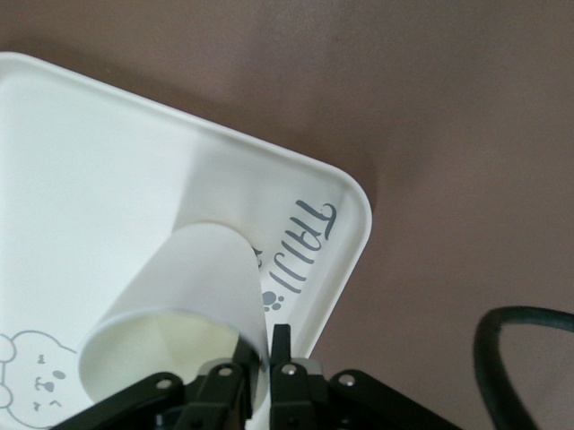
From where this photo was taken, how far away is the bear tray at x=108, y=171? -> 7.6 in
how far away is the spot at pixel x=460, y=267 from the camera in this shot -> 8.1 in
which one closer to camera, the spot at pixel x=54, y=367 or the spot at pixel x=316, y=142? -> The spot at pixel x=316, y=142
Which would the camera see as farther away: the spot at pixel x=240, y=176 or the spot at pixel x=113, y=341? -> The spot at pixel x=240, y=176
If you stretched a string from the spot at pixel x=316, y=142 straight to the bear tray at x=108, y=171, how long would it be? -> 4.6 in
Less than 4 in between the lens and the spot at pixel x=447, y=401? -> No
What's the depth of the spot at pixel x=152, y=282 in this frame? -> 5.5 in
